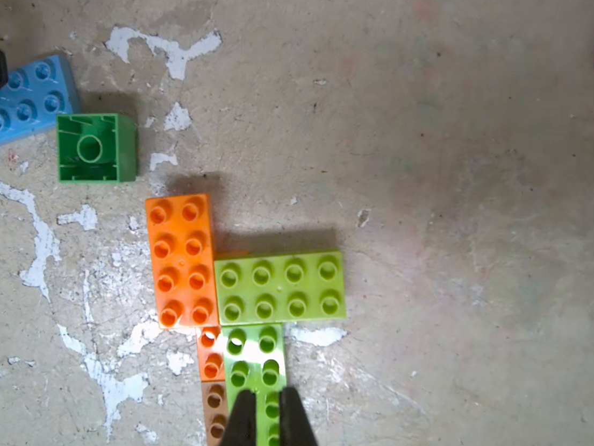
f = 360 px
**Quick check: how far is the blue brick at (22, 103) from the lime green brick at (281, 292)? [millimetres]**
about 162 mm

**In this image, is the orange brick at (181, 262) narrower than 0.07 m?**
yes

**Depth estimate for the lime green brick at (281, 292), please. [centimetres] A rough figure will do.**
about 18 cm

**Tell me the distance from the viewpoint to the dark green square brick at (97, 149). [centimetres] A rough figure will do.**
about 19 cm

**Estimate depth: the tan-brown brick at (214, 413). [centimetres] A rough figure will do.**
about 20 cm

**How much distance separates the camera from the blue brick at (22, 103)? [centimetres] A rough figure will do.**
about 19 cm

